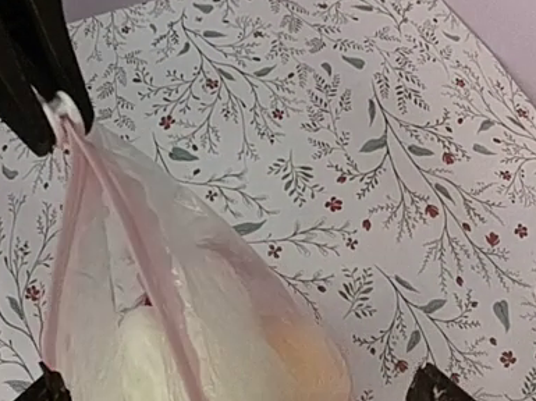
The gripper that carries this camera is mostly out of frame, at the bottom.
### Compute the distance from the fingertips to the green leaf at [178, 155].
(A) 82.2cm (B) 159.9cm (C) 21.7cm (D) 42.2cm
D

